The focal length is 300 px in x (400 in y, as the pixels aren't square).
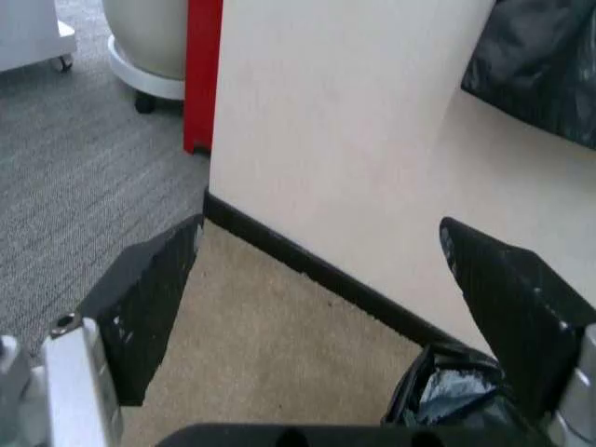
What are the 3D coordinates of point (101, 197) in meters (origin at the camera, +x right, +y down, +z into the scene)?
(-0.453, -0.050, 0.694)

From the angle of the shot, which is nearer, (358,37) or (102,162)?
(358,37)

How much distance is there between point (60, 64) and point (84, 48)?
0.18m

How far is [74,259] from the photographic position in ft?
1.90

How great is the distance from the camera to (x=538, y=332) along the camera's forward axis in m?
0.08

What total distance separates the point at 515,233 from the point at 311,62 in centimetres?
41.0

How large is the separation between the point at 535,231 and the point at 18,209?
970 mm

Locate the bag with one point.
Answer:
(447, 392)

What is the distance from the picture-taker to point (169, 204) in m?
0.75

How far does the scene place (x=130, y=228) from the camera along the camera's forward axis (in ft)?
2.18

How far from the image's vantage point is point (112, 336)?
2.93 inches

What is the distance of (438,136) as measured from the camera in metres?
0.49

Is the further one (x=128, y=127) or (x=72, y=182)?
(x=128, y=127)

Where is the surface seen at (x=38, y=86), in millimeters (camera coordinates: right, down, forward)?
(-763, -311, 879)

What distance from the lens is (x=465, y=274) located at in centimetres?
10.5

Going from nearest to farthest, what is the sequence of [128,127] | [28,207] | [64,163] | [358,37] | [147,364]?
[147,364] → [358,37] → [28,207] → [64,163] → [128,127]

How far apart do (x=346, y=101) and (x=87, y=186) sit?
614 mm

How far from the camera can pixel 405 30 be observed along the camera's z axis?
1.471ft
